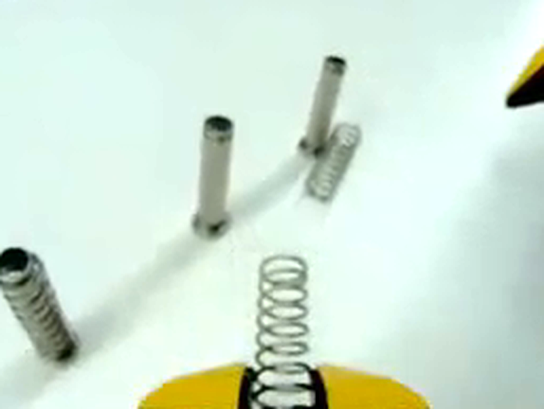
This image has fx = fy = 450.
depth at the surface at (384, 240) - 21.4 cm
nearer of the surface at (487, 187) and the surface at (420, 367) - The surface at (420, 367)
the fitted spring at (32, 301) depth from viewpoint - 11.7 cm
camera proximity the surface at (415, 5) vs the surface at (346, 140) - The surface at (346, 140)
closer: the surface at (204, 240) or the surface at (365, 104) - The surface at (204, 240)
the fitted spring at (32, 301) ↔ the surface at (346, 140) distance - 18.7 cm
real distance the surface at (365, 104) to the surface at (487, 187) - 9.8 cm
